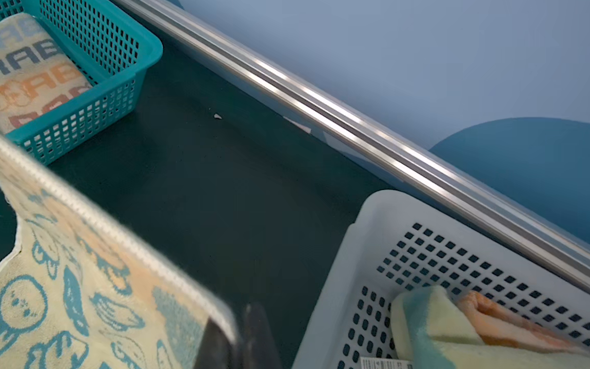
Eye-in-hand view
<question>How far is point (x=138, y=175) from where the picture was taken? A rough figure will do. Write numbers in words.</question>
<answer>Four hundred four millimetres.</answer>
<question>From the camera, how far is point (x=133, y=16)? A rough figure will do. Write numbers in words.</question>
<answer>Four hundred eighty-four millimetres.</answer>
<question>What distance separates point (x=131, y=188) from the camera? A rough figure will do. Write numbers in words.</question>
<answer>Three hundred ninety-three millimetres.</answer>
<question>what's the real distance point (x=131, y=188) to point (x=138, y=175)
A rough figure will do. Write numbers in words.</question>
<answer>Nineteen millimetres.</answer>
<question>What's the depth of point (x=104, y=1) in this frame? A rough figure will do. Write numbers in words.</question>
<answer>Four hundred six millimetres.</answer>
<question>How far away from the viewer does point (x=211, y=172) sit? A rough figure will do. Write numbers in words.</question>
<answer>Four hundred thirty-eight millimetres.</answer>
